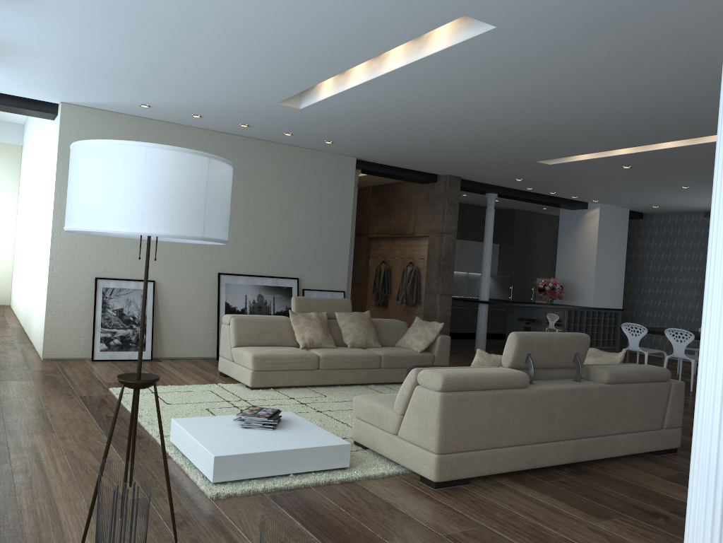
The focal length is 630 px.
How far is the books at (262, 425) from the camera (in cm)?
432.3
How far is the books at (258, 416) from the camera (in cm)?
432.5
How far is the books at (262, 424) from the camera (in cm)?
432.3
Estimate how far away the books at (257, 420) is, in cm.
432.5
